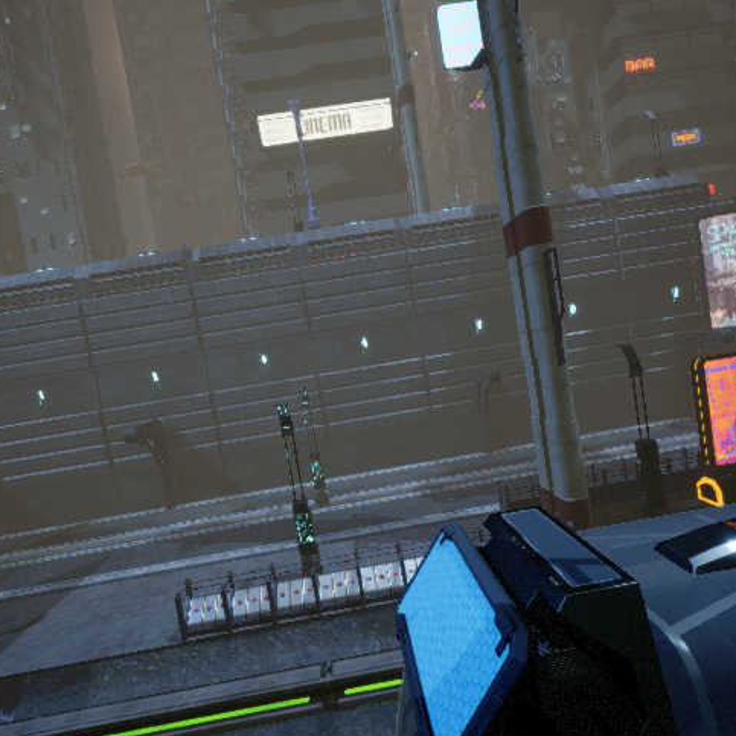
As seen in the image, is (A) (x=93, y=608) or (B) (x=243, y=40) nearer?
(A) (x=93, y=608)

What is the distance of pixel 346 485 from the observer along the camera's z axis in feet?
83.8

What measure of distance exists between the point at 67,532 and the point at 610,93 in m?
48.8

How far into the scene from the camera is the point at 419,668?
4.53 meters

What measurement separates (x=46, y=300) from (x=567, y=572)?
3042 cm

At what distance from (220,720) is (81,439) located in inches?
805

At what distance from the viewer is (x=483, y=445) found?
1083 inches

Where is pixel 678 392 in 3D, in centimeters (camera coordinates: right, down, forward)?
(1823, 146, 2854)

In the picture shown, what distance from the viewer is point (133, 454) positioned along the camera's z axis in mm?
26876

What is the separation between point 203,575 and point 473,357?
58.1 ft

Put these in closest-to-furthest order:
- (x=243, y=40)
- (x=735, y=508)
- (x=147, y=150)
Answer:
(x=735, y=508)
(x=243, y=40)
(x=147, y=150)

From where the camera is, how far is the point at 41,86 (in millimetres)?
39843

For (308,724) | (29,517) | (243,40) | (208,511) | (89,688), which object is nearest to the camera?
(308,724)

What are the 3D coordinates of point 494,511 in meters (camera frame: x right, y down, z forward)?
(4.82, 5.47, 18.46)

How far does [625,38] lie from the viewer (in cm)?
3767

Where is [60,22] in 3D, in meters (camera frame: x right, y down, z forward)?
(-28.25, -31.69, 45.48)

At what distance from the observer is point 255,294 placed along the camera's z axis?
26929mm

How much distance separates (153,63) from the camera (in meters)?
65.0

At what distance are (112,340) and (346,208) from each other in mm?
20410

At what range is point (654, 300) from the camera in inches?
1115

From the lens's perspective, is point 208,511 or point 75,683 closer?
point 75,683

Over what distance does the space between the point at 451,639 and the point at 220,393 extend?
24396 mm

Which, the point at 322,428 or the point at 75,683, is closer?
the point at 75,683
